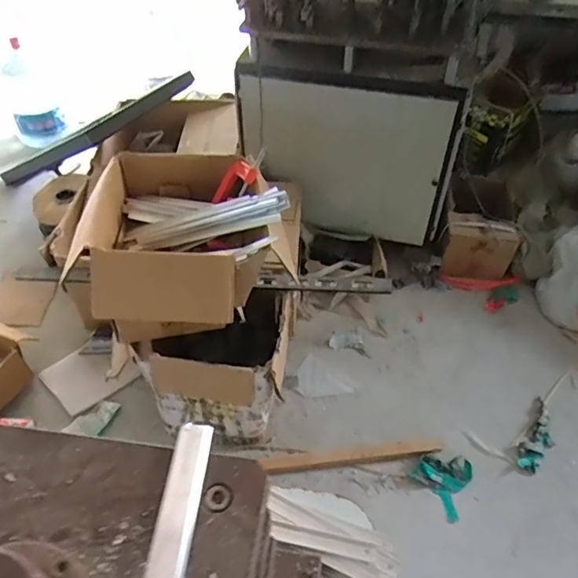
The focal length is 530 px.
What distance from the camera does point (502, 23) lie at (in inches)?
77.00

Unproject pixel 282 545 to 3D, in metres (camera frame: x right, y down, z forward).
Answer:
(-0.007, 0.251, 0.520)

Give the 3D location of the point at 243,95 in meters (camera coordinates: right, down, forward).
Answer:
(-0.148, -0.635, 1.740)

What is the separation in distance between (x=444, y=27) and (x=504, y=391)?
108.2cm

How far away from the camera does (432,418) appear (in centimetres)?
165.1

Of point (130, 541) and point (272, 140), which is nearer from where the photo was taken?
point (130, 541)

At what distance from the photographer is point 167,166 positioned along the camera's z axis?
1360 millimetres

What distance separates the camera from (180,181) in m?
1.381

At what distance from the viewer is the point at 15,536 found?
0.290 meters

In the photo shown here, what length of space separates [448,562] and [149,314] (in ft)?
3.178

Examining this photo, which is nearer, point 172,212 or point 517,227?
point 172,212

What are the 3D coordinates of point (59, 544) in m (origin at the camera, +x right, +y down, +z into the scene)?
(-0.124, 0.138, 0.286)

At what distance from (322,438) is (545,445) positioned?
65.8 cm

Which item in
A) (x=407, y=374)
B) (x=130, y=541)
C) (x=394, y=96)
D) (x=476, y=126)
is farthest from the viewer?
(x=476, y=126)

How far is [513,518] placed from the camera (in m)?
1.416

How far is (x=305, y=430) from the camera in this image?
166.7 cm

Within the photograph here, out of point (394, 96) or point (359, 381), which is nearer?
point (394, 96)

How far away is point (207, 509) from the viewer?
0.301 meters

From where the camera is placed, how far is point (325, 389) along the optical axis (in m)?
1.750

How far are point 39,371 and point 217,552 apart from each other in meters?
1.599

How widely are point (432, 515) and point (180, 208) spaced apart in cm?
105.7

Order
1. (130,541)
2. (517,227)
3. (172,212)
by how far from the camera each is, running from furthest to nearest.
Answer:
(517,227)
(172,212)
(130,541)

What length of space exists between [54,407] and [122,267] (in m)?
0.764
